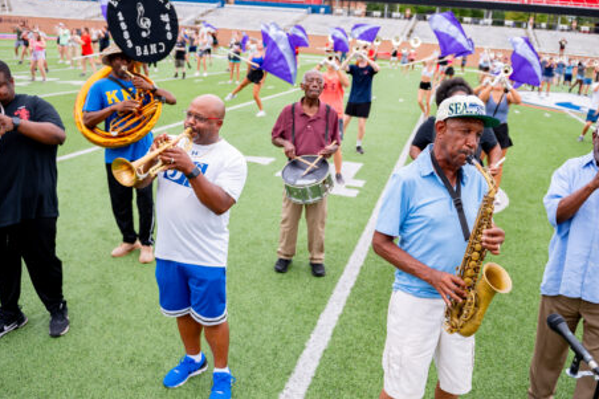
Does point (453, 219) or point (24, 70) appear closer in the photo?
point (453, 219)

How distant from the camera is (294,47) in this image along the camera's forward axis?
6.98 m

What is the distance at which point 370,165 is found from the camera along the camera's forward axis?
9.79 meters

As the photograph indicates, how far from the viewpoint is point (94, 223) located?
22.0 feet

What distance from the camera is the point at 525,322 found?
15.5 ft

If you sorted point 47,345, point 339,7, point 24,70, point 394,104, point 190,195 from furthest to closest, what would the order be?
point 339,7 → point 24,70 → point 394,104 → point 47,345 → point 190,195

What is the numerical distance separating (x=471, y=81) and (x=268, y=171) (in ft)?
72.0

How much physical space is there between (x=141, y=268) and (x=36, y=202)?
176cm

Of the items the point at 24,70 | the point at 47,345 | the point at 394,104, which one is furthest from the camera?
the point at 24,70

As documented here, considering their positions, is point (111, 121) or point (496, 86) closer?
point (111, 121)

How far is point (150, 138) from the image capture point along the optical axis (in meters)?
5.56

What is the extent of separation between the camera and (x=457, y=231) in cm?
263

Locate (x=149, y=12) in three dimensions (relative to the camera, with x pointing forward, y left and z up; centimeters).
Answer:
(398, 132, 165)

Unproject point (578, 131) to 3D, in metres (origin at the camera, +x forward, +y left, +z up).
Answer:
(14.61, -9.39, 2.27)

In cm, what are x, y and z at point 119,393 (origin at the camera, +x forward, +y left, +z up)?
(369, 142, -154)

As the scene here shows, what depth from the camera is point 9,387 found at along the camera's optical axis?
3744mm

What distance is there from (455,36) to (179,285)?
5.79 metres

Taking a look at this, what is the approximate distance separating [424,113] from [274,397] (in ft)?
39.4

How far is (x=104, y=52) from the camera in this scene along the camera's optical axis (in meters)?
4.44

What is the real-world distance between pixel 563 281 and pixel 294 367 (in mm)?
2270

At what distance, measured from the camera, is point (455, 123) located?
99.4 inches

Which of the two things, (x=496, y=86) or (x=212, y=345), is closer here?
(x=212, y=345)

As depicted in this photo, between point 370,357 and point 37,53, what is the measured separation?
18.9 m
